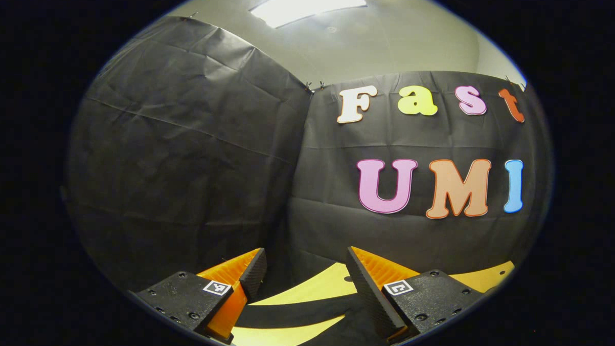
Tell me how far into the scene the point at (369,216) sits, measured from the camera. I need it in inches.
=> 28.3 in
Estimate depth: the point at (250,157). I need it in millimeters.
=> 748 mm
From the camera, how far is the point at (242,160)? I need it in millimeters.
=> 704 mm
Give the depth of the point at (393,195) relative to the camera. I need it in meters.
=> 0.686 m
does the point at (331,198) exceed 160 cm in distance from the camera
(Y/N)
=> N
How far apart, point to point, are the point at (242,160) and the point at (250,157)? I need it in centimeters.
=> 5.5 cm
